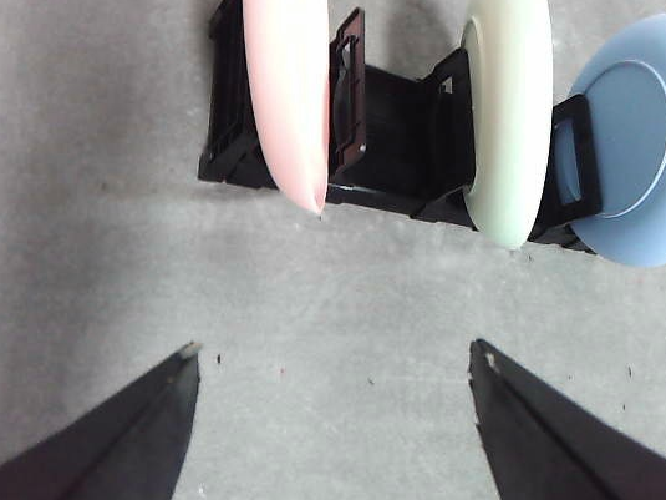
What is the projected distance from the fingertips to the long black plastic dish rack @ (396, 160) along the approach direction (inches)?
13.1in
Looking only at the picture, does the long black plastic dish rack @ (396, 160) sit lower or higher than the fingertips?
higher
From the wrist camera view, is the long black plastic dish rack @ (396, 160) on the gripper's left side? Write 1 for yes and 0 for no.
0
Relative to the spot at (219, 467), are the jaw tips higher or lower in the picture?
higher
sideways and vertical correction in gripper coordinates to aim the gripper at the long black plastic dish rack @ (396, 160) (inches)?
right 1.9in / down 1.5in
